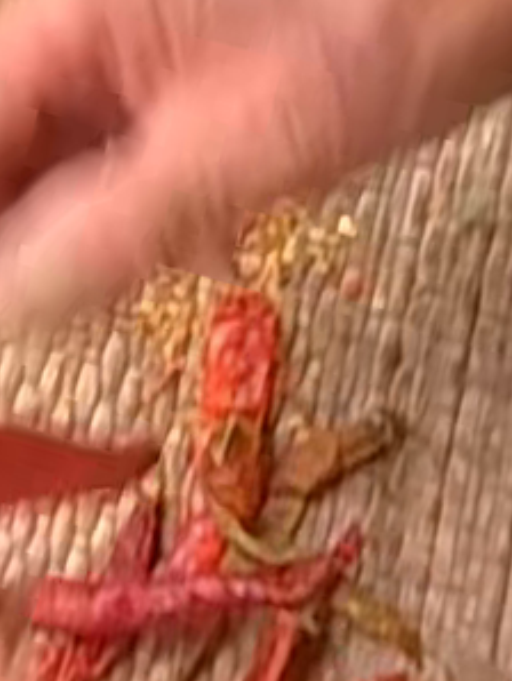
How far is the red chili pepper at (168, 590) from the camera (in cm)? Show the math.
Opposite edges: (28, 620), (352, 570)
Real size ≈ 7.6 cm
Size in pixels = √((352 − 28)² + (620 − 570)²) = 328 px
Focal length ≈ 1460 px
Depth = focal length × real size / size in pixels = 1460 × 7.6 / 328 = 33.8 cm
